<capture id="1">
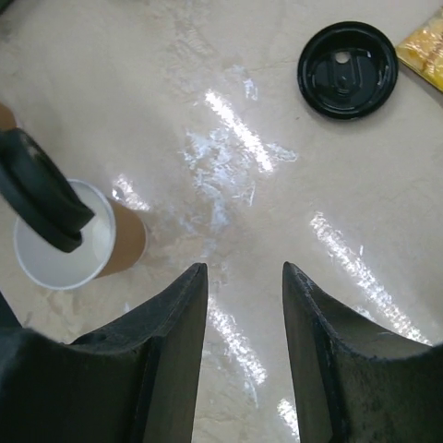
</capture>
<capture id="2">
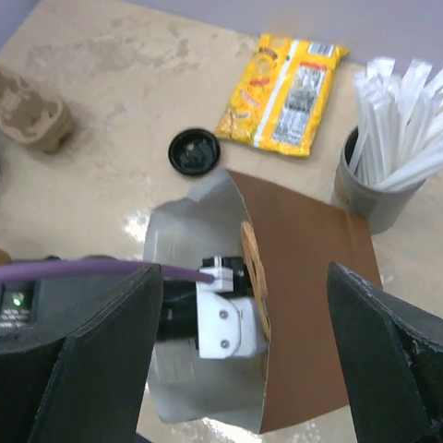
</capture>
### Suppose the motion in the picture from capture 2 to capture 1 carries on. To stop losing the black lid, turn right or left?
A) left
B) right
B)

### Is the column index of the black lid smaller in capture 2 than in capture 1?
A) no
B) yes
B)

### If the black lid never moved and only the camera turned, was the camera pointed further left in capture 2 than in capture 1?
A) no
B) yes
A)

